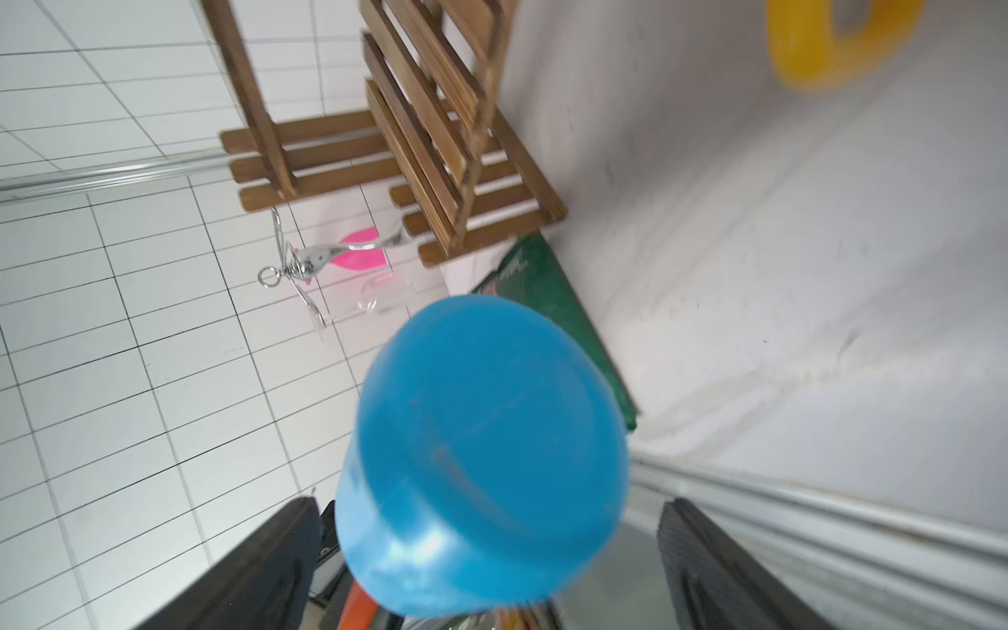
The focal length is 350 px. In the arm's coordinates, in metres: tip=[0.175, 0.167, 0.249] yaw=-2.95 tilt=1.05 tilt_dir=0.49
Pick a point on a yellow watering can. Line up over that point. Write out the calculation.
Yellow watering can: pixel (820, 60)
Where the gripper would land: (621, 430)
Offset right in the image ≈ -0.035 m, ignoring height (the point only appears right of the landing spot because of the viewpoint)
Offset up in the image ≈ 0.083 m
Image right, in the arm's axes = (cos(yaw), sin(yaw)) = (cos(-2.95), sin(-2.95)) = (-0.982, -0.190)
Image up, in the arm's axes = (-sin(yaw), cos(yaw)) = (0.190, -0.982)
Move = offset right × image right + offset up × image up = -0.035 × (-0.982, -0.190) + 0.083 × (0.190, -0.982) = (0.050, -0.075) m
Target = tip + move = (0.175, 0.167) + (0.050, -0.075) = (0.225, 0.092) m
Length of the move = √(0.050² + (-0.075)²) = 0.090 m
Lined up to begin with (within 0.02 m)? 0.090 ≥ 0.02, so no
